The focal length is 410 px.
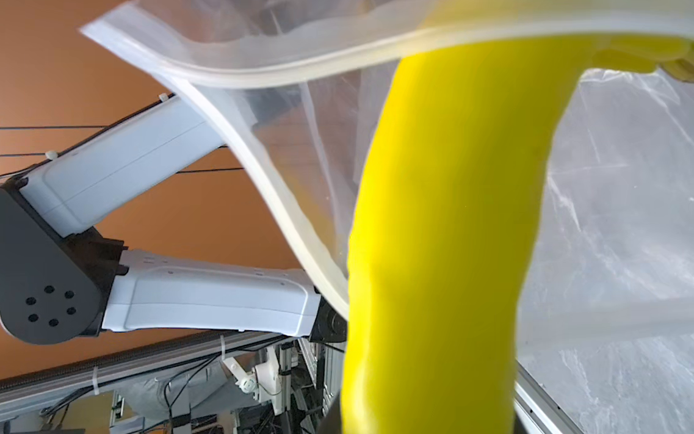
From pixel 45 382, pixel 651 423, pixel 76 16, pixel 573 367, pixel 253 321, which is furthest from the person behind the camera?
pixel 45 382

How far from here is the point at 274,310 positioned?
0.468 metres

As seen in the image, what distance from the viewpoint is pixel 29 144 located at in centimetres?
63.4

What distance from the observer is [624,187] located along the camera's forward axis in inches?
10.05

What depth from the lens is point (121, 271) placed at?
1.328 ft

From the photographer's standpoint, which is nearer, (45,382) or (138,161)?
(138,161)

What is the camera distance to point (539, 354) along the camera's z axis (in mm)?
357

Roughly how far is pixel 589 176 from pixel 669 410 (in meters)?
0.154

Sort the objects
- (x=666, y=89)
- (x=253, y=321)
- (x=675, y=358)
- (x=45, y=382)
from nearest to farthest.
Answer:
(x=666, y=89), (x=675, y=358), (x=253, y=321), (x=45, y=382)

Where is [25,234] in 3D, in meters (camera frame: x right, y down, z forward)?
(-0.232, 0.009, 0.357)

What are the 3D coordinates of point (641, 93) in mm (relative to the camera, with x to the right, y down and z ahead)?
(194, -75, 234)

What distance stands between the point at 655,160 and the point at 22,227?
0.451 m

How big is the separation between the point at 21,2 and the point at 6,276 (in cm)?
38.5

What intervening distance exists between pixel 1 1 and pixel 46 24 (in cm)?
4.3

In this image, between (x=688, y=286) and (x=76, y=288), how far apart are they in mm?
444

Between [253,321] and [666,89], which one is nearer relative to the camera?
[666,89]

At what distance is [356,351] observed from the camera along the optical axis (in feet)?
0.239

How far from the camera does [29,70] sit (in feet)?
1.970

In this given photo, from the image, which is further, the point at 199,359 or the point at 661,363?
the point at 199,359

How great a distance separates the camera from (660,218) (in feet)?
0.772

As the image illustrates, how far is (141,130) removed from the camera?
374 mm

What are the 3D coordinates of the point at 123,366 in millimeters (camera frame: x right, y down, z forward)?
(-355, 224, 787)

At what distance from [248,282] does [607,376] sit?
1.103ft
